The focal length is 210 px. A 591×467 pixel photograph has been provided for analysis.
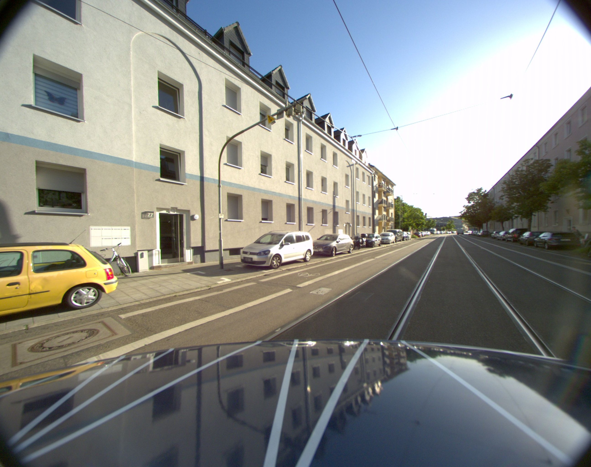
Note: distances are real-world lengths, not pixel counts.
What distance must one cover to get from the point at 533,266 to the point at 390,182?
35484mm

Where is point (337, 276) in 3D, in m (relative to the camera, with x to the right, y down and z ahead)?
(1.59, 1.60, 8.05)

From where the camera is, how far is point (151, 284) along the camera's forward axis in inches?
270

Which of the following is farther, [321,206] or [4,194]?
[321,206]

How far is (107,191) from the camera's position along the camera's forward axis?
23.7ft

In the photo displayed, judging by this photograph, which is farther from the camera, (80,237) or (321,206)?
(321,206)

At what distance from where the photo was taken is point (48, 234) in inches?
244

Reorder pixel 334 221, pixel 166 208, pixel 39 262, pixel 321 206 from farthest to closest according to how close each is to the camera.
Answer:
pixel 334 221 → pixel 321 206 → pixel 166 208 → pixel 39 262

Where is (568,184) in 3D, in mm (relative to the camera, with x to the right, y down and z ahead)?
(16014, -3009, 12216)

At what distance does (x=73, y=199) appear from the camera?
695 cm

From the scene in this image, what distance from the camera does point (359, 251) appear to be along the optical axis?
1790cm

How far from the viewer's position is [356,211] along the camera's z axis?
26.9 meters

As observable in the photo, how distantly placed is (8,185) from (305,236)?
33.2ft

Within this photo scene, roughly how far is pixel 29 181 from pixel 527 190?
3862cm

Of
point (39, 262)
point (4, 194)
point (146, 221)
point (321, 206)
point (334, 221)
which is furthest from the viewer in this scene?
point (334, 221)

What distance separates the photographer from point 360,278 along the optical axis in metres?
7.51

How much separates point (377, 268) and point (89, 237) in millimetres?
11035

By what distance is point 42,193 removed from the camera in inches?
249

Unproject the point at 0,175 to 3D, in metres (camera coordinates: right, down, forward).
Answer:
(-7.88, -1.60, 5.52)

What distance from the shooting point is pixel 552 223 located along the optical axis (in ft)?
84.0

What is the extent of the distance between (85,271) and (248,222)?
26.7ft

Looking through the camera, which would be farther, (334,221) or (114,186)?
(334,221)

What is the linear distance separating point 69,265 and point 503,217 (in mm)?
48737
